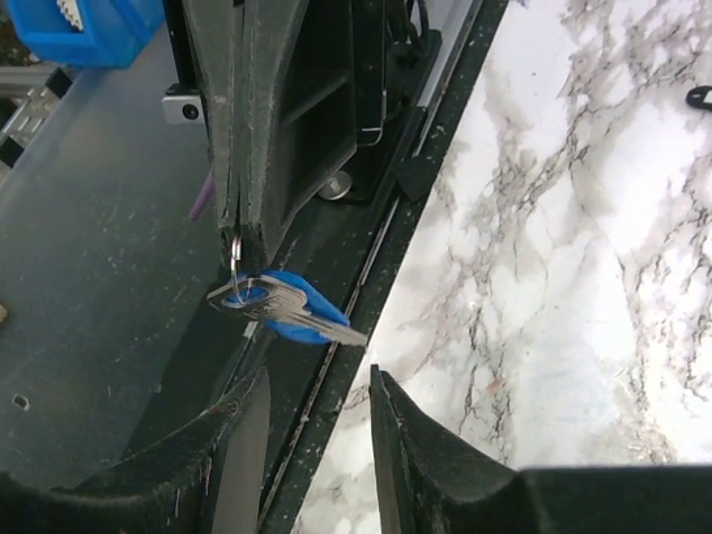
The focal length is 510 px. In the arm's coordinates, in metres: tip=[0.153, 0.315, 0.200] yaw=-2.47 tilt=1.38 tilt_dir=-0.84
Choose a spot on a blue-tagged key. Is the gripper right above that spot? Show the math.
Blue-tagged key: at (277, 299)
Spot straight below the gripper: (427, 490)
Error right in the image: about 0.003 m
Error up in the image: about 0.008 m
Image right, in the arm's axes = (cos(yaw), sin(yaw)) = (cos(-2.47), sin(-2.47)) = (-0.783, -0.622)
Image up, in the arm's axes = (-sin(yaw), cos(yaw)) = (0.622, -0.783)
Move = error right * image right + error up * image up = 0.003 * (-0.783, -0.622) + 0.008 * (0.622, -0.783) = (0.003, -0.008) m
Goal = tip + move = (0.153, 0.315) + (0.003, -0.008) = (0.156, 0.307) m
Distance to move = sqrt(0.003^2 + (-0.008)^2) = 0.009 m
Lined up (within 0.02 m)? 0.009 < 0.02, so yes
